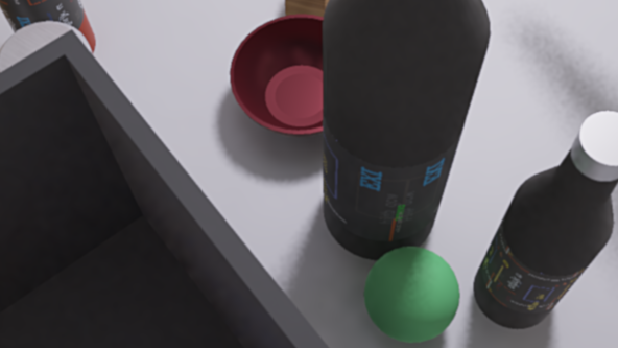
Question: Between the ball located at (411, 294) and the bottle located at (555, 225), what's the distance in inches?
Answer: About 4.8 inches

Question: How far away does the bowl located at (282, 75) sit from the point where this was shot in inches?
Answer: About 27.6 inches

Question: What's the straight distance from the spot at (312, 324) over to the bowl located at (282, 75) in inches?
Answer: About 8.4 inches

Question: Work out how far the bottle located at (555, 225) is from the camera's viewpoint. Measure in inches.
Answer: About 18.3 inches

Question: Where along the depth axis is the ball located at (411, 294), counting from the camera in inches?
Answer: About 21.7 inches

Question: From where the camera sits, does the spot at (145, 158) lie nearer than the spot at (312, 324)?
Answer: Yes

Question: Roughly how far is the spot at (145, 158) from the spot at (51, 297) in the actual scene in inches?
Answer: About 9.5 inches

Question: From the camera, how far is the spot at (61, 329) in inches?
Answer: About 23.9 inches

